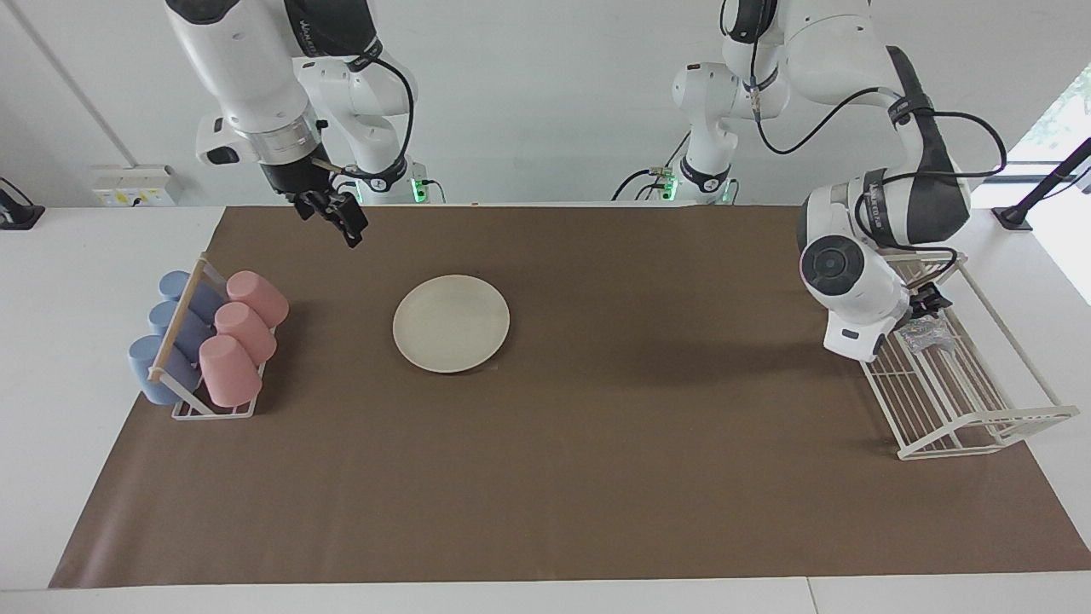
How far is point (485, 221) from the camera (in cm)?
121.6
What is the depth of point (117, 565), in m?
0.78
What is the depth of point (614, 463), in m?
0.89
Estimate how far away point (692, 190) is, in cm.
134.1
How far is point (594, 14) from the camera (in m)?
1.50
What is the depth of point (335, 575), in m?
0.78
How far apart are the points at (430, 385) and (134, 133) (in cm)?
156.8
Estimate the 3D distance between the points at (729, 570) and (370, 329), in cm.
76.0
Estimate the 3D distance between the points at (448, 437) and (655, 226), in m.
0.67
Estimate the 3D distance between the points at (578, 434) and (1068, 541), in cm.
79.6
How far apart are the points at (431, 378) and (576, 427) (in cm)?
28.3
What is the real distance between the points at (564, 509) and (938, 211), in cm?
65.1
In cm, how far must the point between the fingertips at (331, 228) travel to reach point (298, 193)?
12.1
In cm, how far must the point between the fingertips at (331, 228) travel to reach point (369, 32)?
28.4
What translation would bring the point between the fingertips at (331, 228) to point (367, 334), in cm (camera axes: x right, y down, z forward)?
-4.3, 16.6, 27.8
